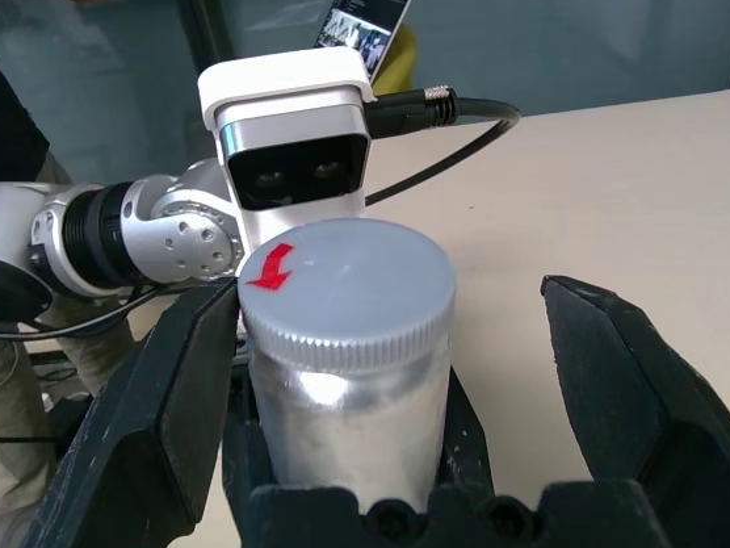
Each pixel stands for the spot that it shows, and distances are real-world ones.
Q: Checking: how far is the spot at pixel (42, 267) from the spot at pixel (713, 527)?
A: About 0.310 m
Q: The spot at pixel (164, 452) or the spot at pixel (570, 326): which one is nearer the camera?
A: The spot at pixel (164, 452)
Q: How far is the spot at pixel (221, 390) from me, looking through this camera?
A: About 0.108 m
